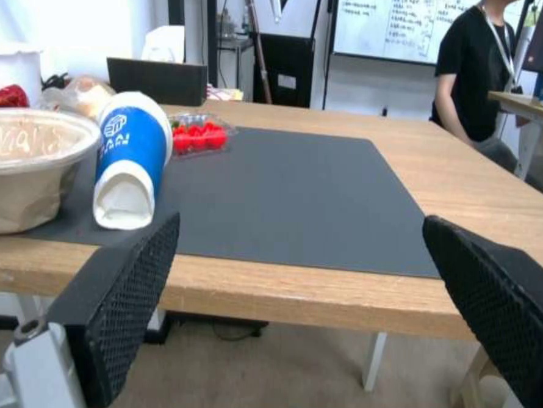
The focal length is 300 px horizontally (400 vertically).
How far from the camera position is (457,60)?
5.167 feet

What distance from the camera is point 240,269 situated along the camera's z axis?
0.878 feet

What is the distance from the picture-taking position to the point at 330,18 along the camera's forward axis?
2531 millimetres

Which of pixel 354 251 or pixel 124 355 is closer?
pixel 124 355

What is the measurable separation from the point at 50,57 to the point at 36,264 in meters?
0.807

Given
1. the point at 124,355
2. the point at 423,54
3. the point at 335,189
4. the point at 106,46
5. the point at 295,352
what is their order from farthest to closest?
the point at 423,54
the point at 295,352
the point at 106,46
the point at 335,189
the point at 124,355

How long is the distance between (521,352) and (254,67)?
293.0 centimetres

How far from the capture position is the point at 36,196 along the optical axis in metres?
0.267

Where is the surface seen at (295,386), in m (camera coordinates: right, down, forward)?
(0.089, 0.502, 1.080)

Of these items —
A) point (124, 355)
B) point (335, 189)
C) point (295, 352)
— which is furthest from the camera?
point (295, 352)

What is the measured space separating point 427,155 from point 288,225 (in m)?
0.374

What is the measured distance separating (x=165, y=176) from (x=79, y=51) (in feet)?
1.997

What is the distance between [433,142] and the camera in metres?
0.640

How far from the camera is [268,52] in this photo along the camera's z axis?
2731mm

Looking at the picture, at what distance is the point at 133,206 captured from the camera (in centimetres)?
29.7

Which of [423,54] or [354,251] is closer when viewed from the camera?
[354,251]

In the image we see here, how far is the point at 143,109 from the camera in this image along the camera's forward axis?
35.2 cm

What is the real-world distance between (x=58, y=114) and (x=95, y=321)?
361 mm

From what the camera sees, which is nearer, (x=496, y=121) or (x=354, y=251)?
(x=354, y=251)

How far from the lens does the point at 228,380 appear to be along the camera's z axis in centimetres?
107.4

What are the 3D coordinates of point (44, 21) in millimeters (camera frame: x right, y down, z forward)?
(-623, -375, 818)

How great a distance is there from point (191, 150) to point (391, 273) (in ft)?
1.123

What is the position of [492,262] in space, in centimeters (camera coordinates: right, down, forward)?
(6.6, 1.3, 8.6)
